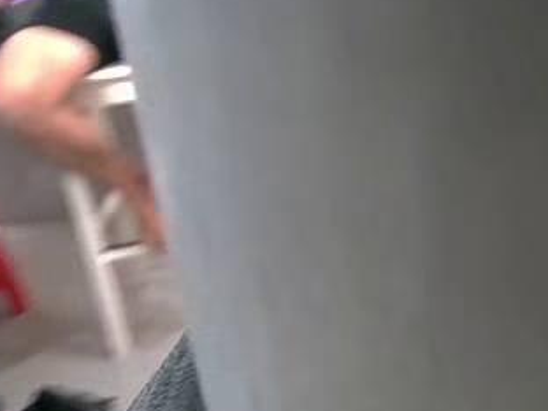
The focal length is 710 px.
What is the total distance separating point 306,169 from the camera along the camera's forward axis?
0.159 ft

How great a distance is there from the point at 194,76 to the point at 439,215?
0.065ft

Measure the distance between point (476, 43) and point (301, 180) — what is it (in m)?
0.015

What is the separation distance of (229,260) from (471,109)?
0.023m

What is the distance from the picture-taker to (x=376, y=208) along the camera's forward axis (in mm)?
47

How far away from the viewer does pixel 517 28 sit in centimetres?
4.0

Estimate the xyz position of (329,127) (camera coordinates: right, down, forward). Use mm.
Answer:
(4, -5, 46)

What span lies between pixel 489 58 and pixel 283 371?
30 mm

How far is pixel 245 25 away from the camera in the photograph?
0.152 ft

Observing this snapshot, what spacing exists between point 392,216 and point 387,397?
15mm

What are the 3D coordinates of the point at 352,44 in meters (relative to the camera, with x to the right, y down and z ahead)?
(0.005, -0.010, 0.043)

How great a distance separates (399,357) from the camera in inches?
2.04

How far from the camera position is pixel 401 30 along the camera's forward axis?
4.2cm

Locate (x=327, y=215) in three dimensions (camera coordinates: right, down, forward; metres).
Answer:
(0.004, 0.001, 0.049)

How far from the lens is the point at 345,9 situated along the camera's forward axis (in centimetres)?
4.3

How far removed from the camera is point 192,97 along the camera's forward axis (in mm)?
52

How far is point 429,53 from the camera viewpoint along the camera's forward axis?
42 millimetres
